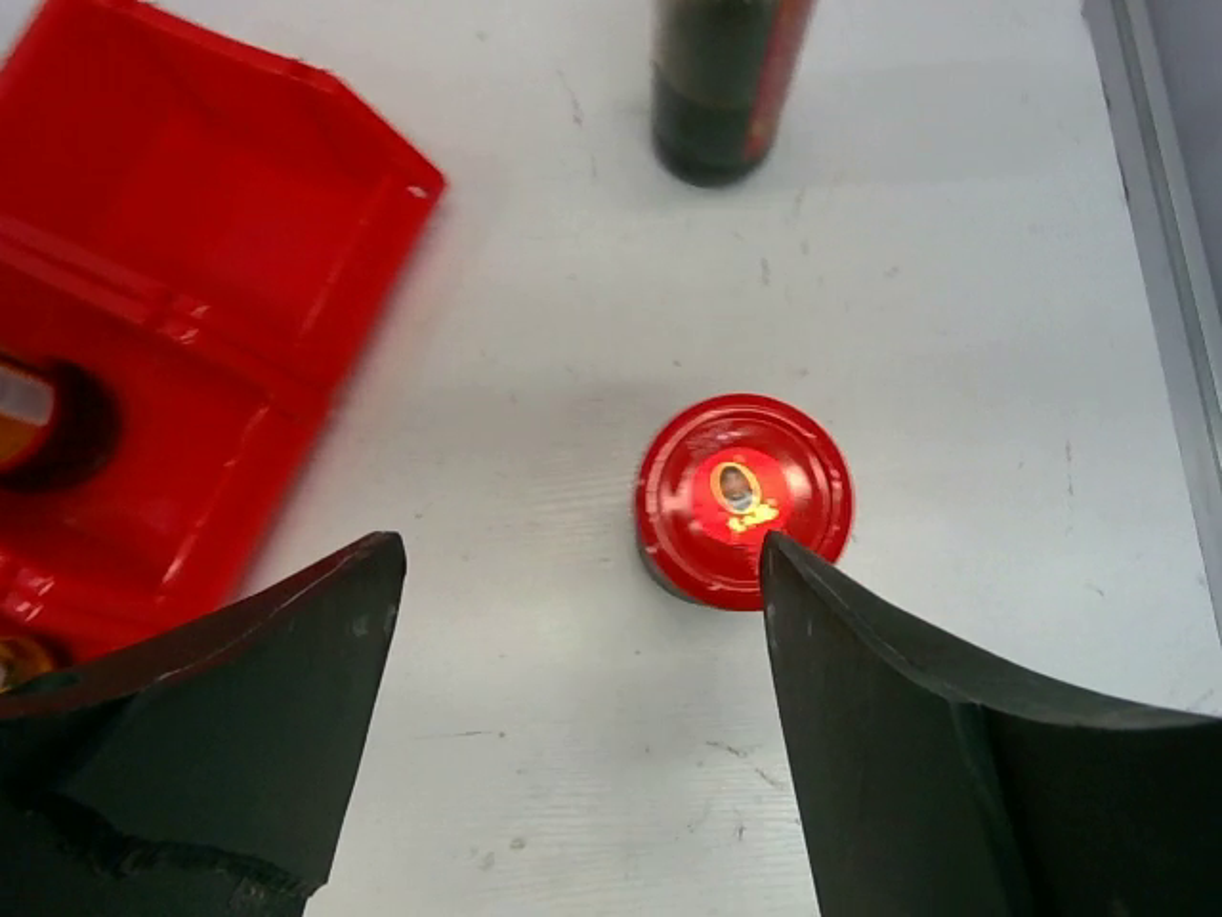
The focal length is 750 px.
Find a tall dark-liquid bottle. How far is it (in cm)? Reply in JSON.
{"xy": [728, 52], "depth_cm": 28.8}
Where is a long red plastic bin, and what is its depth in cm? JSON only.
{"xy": [214, 214], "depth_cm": 38.6}
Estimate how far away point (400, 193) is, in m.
0.347
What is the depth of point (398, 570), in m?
0.151
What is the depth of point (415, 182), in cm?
35.1
